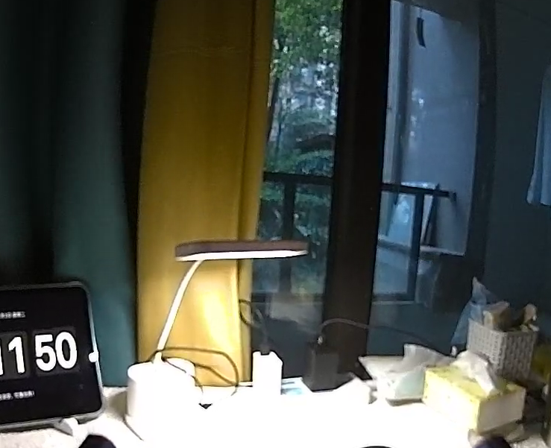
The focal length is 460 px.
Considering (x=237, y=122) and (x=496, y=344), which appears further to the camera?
(x=496, y=344)

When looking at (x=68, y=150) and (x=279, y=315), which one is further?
(x=279, y=315)

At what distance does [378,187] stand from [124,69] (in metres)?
0.47

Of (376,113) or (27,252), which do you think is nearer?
(27,252)

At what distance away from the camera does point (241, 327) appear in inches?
25.06

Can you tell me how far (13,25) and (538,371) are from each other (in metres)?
0.99

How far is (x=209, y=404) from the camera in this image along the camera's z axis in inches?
24.04

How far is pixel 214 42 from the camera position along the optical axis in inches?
21.91

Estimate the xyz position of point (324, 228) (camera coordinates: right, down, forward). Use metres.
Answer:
(0.093, 0.008, 0.872)

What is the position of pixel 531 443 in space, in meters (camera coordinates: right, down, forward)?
(0.353, 0.285, 0.500)

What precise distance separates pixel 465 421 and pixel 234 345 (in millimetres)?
340

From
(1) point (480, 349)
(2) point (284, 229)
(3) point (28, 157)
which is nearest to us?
(3) point (28, 157)

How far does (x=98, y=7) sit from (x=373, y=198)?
0.55 m

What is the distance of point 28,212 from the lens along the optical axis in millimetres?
565

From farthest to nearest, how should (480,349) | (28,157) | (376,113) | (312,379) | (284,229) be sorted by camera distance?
(284,229) > (376,113) > (480,349) > (312,379) > (28,157)

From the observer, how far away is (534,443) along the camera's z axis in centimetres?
49.9

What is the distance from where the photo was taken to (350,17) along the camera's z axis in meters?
0.79

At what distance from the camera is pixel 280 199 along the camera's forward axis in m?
0.84

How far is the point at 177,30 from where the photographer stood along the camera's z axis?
1.790 feet

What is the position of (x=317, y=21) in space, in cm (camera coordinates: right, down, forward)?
(7.5, -39.4, 81.8)

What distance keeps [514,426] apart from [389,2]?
2.471 ft

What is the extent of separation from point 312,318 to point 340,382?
195 millimetres

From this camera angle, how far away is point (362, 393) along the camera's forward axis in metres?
0.64
